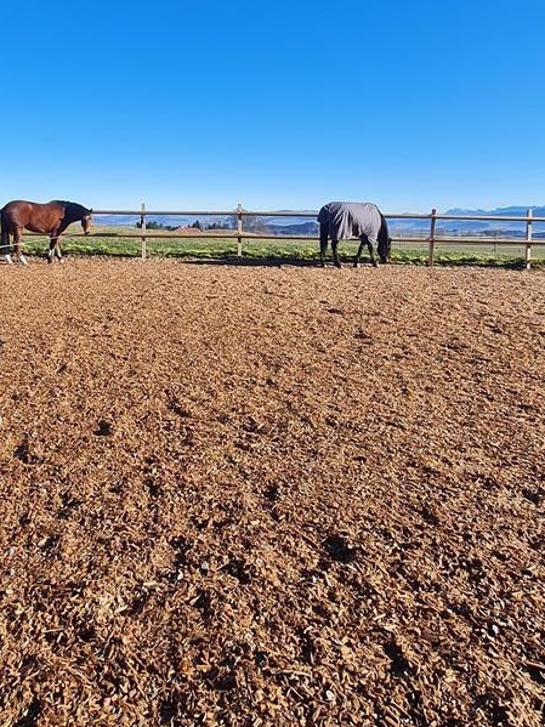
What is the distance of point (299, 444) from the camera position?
4.17 meters

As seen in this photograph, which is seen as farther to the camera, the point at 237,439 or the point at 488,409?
the point at 488,409

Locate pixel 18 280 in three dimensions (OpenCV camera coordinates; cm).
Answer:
(-476, -155, 1034)

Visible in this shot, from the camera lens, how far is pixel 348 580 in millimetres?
2899

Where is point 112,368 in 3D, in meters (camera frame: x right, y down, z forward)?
(-1.52, 0.01, 5.45)

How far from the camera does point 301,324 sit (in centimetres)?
737

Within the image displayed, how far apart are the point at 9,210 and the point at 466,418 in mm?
12178

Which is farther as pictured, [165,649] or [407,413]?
[407,413]

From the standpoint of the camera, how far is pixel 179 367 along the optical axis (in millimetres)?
5577

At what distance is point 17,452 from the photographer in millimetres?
3853

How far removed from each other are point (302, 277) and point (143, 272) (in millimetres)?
3320

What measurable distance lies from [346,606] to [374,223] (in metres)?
12.0

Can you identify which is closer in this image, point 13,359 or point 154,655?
point 154,655

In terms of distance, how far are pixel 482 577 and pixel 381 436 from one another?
146cm

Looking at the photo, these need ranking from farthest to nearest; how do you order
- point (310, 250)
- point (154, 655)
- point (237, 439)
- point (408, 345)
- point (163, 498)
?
point (310, 250), point (408, 345), point (237, 439), point (163, 498), point (154, 655)

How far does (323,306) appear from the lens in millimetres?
8519

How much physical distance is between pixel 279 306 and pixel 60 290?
378 centimetres

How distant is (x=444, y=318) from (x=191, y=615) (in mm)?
6104

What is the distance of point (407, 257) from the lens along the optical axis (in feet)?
53.7

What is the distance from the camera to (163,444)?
4046 mm

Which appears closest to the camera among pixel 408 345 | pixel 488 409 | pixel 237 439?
pixel 237 439

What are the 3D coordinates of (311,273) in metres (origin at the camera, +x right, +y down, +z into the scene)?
(0.76, -1.95, 12.17)

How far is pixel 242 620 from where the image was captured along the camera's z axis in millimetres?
2585
